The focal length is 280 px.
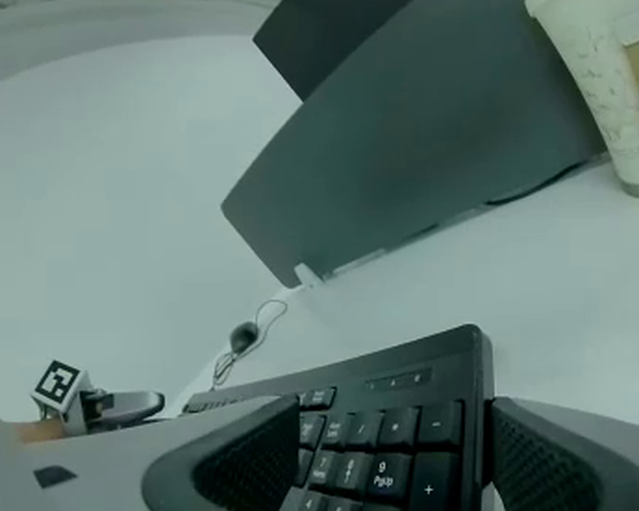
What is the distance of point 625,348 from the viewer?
3.09 inches

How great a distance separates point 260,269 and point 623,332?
155.0 centimetres

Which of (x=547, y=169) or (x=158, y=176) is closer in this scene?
(x=547, y=169)

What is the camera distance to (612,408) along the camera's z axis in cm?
6.7

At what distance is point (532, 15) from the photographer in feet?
0.438

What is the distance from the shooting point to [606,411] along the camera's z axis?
0.068 meters

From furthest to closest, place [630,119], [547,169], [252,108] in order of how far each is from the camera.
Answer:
1. [252,108]
2. [547,169]
3. [630,119]

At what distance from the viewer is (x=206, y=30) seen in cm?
201.2

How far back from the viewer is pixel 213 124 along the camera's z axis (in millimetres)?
1727

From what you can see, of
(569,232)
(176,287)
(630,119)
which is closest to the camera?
(630,119)

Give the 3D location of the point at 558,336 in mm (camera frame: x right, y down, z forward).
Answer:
(131, 47, 116)

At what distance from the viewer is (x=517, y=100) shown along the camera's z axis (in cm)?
22.3

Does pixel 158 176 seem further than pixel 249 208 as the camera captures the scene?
Yes

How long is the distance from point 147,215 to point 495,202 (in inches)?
57.39

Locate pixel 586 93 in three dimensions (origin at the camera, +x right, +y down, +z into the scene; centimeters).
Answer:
(18.9, -12.7, 13.1)

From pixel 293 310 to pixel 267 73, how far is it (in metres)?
2.377

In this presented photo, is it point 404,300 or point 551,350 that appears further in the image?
point 404,300

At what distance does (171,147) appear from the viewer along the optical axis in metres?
1.504

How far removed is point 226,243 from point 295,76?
3.729ft

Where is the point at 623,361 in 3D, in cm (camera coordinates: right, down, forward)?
(13.5, 5.1, 7.6)

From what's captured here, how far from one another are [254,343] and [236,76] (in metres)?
2.156

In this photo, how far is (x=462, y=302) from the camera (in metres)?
0.211

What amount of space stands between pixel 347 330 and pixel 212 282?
3.945 ft
